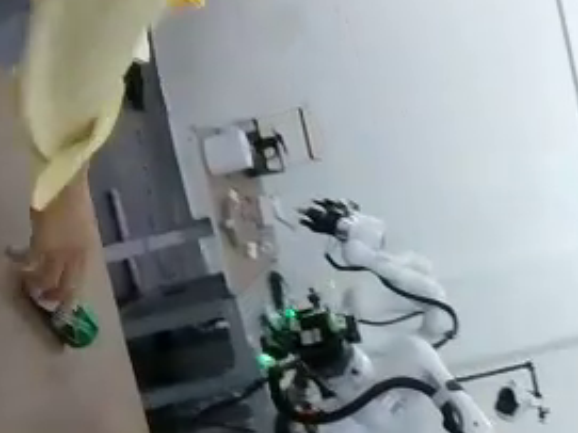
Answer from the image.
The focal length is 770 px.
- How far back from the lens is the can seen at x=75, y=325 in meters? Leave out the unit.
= 1.01
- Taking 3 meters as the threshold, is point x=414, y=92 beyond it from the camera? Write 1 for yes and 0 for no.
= 1
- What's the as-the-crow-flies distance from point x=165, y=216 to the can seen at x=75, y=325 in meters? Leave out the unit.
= 3.30
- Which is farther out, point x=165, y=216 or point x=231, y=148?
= point x=165, y=216
